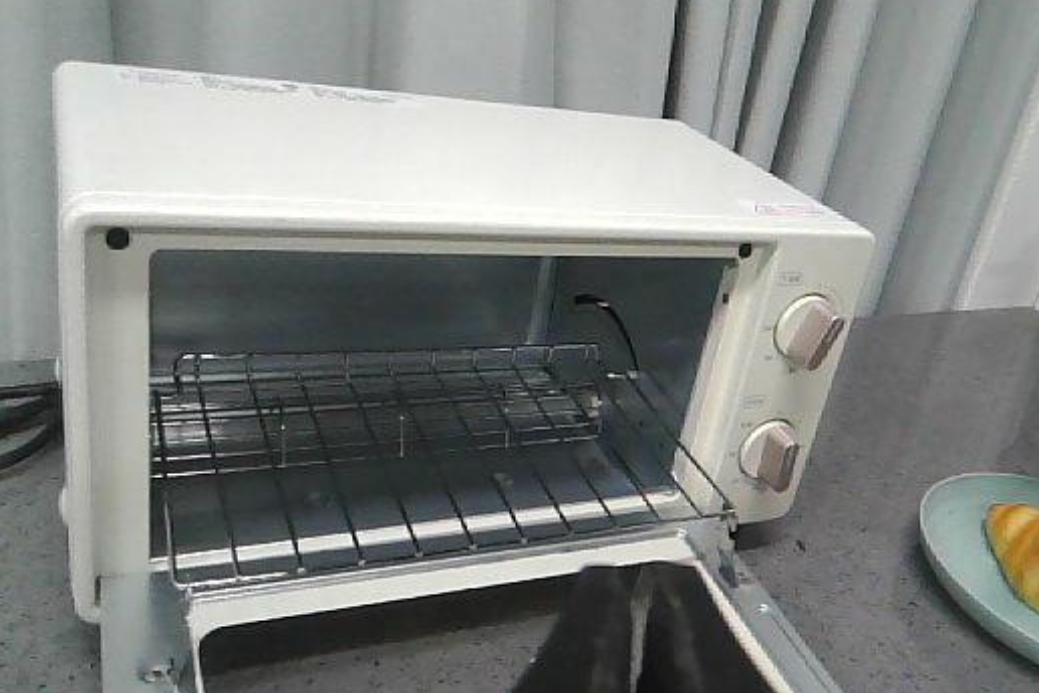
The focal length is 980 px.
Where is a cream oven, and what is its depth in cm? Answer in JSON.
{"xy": [411, 359], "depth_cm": 62.0}
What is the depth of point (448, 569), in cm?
45.2
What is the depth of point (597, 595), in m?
0.103
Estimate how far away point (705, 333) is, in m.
0.518
